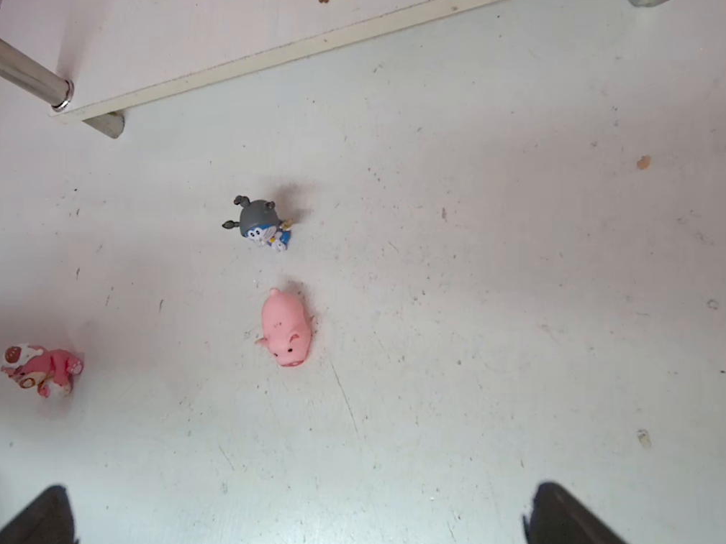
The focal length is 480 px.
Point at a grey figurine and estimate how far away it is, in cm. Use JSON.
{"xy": [261, 227], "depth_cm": 35.0}
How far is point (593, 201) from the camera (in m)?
0.28
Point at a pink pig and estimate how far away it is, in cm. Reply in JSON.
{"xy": [286, 340], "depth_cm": 32.9}
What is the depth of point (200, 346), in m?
0.39
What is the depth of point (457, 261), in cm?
31.2
